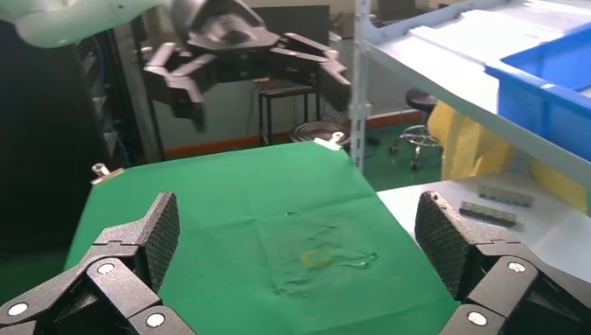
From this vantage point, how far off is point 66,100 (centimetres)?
149.8 cm
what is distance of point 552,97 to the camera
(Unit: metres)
0.350 m
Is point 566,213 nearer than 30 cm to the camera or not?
no
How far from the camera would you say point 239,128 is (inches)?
97.5 in
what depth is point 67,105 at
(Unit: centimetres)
150.9 cm
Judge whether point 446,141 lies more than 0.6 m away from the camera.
yes
